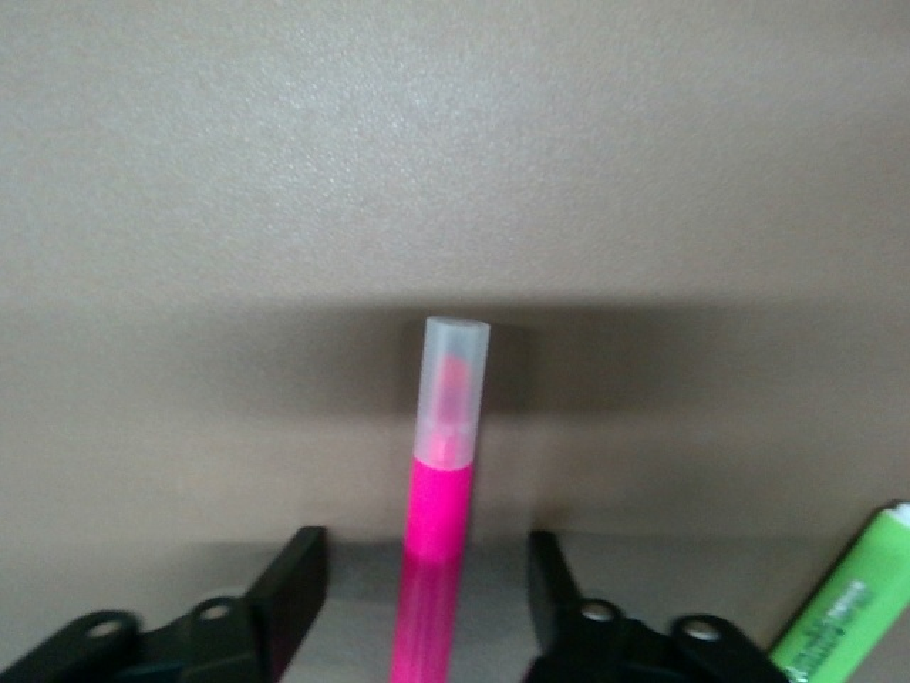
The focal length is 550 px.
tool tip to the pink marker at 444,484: 0.04 meters
